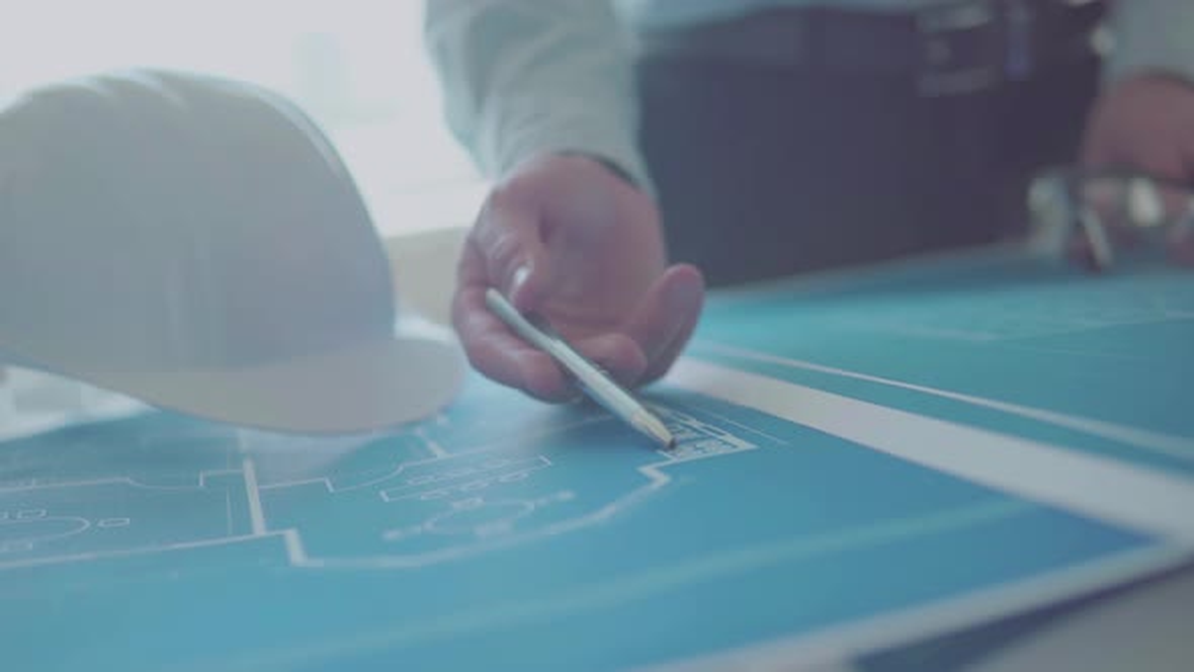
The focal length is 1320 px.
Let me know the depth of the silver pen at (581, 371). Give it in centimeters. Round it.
64
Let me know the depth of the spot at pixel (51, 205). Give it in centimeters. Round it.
67
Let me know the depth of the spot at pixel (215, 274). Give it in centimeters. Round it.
70
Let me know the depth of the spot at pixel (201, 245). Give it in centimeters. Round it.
70
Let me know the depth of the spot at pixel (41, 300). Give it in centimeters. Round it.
66
